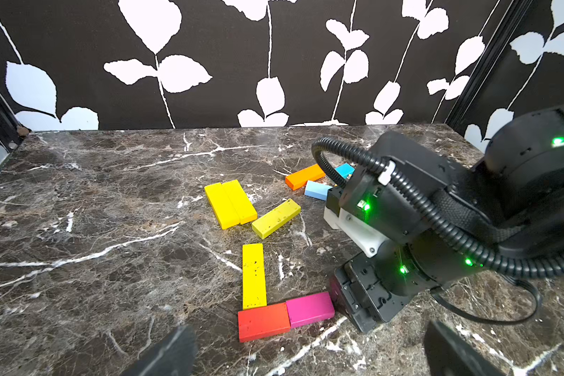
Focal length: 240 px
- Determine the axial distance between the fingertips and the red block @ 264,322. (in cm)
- 12.8 centimeters.
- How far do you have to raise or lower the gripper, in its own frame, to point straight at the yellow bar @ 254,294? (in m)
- 0.152 meters down.
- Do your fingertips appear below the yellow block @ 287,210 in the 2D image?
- Yes.
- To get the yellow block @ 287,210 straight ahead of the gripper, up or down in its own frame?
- Down.
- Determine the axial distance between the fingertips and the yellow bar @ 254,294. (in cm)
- 15.8 centimeters.
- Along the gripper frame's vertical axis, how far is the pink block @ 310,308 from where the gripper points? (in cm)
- 16.7 centimeters down.
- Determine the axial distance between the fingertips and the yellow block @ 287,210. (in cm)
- 30.2 centimeters.
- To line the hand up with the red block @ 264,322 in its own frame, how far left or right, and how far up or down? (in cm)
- 5.0 centimeters to the left, then 16.3 centimeters down.
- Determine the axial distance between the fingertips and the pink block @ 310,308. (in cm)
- 14.9 centimeters.
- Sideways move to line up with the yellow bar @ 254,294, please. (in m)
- 0.066 meters to the left.
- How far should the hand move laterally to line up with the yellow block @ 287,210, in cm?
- 3.2 centimeters to the left.
